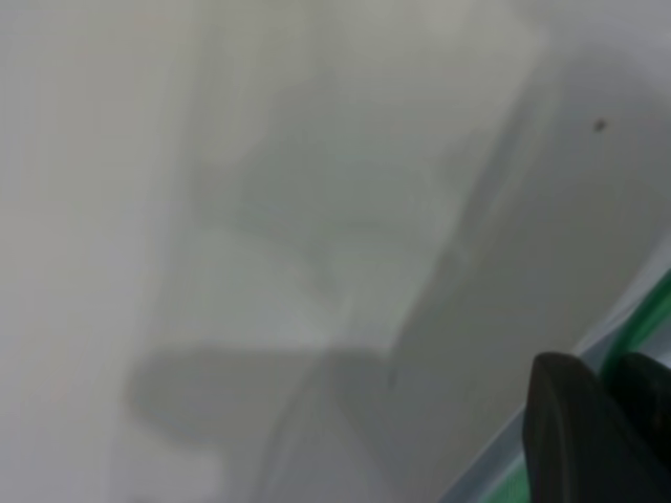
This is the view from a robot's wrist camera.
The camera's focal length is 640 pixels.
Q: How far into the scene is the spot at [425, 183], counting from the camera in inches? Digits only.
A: 10.1
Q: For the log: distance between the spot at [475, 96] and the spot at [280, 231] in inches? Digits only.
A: 3.9
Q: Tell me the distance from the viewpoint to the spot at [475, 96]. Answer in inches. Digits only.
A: 10.4
